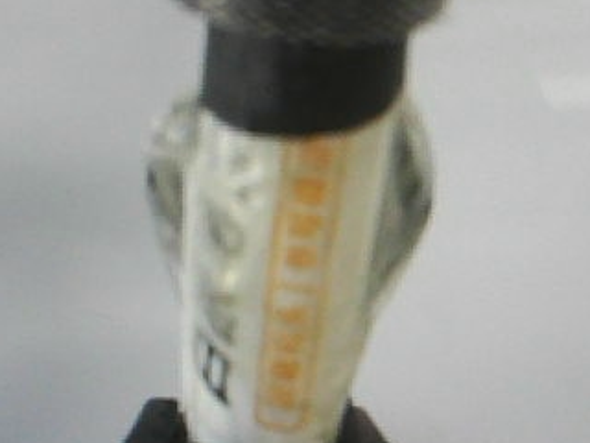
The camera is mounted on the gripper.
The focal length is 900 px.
I want to know how far the surface at (489, 436) is from the camera. Report lengths in centimetres.
=> roughly 25.0cm
How much more depth does the surface at (458, 346) have than the surface at (500, 213)? Report lengths in centimetres.
=> roughly 2.9cm
what is distance of the surface at (264, 355) to the camera
Report lengths in centimetres.
=> roughly 7.6cm
